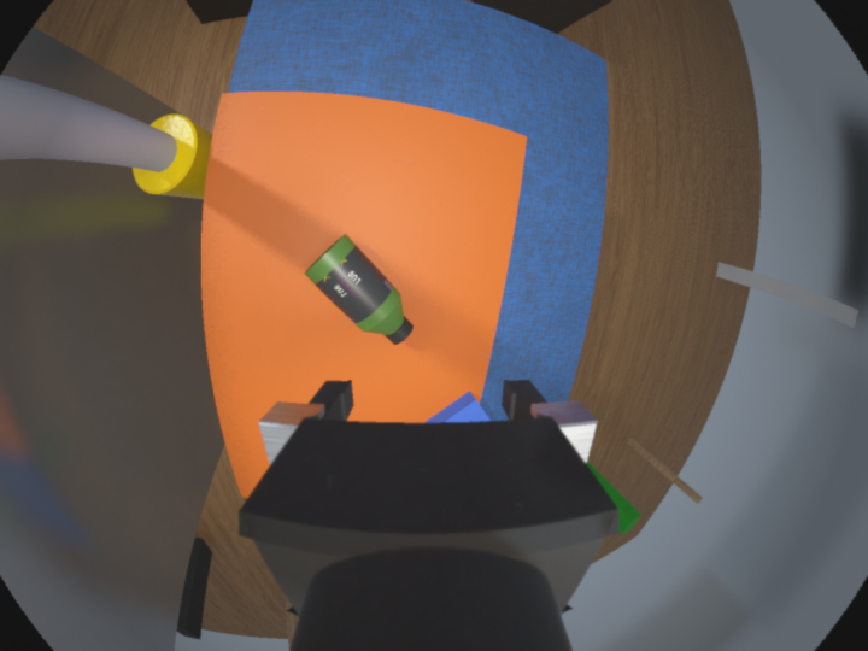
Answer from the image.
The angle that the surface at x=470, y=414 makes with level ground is 1°.
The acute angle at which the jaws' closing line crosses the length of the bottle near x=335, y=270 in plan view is 50°.
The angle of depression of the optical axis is 64°.
